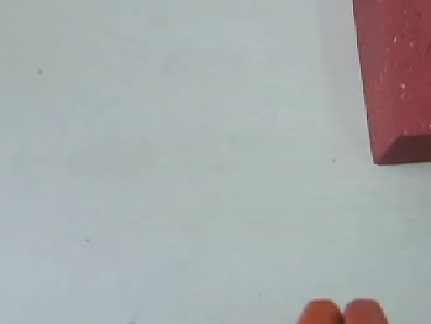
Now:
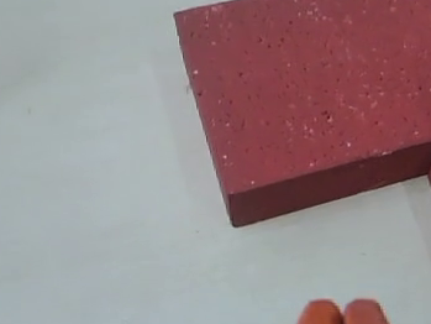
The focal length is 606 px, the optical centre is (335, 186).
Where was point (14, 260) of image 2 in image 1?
[120, 148]
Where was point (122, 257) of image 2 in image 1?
[244, 172]
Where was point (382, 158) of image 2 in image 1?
out of view
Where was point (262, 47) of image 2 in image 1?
out of view
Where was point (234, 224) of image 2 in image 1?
[377, 161]
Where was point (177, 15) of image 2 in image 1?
out of view
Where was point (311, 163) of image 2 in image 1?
out of view
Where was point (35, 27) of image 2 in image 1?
out of view
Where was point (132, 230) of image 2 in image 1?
[259, 142]
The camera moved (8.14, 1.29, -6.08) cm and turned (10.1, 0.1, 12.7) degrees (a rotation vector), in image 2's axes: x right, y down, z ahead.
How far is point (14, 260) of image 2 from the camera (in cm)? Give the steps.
In image 1: (120, 148)
Lens distortion: small
Without the rotation = (120, 148) rotated by (-10.1, -0.1, -12.7) degrees = (125, 303)
Disparity in x = 125 - 14 = 111 px
Pixels from centre = 125 - 335 = -210 px
Depth = (focal length * move right - pixels from centre * move ahead) / disparity = (606 * 8.14 - (-210) * (-6.08)) / 111 = (4932.84 - 1276.8) / 111 = 3656.04 / 111 = 32.9 cm
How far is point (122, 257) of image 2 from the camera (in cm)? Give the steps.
In image 1: (244, 172)
Lens distortion: small
Without the rotation = (244, 172) rotated by (-10.1, -0.1, -12.7) degrees = (253, 300)
Disparity in x = 253 - 122 = 131 px
Pixels from centre = 253 - 335 = -82 px
Depth = (focal length * move right - pixels from centre * move ahead) / disparity = (606 * 8.14 - (-82) * (-6.08)) / 131 = (4932.84 - 498.56) / 131 = 4434.28 / 131 = 33.8 cm
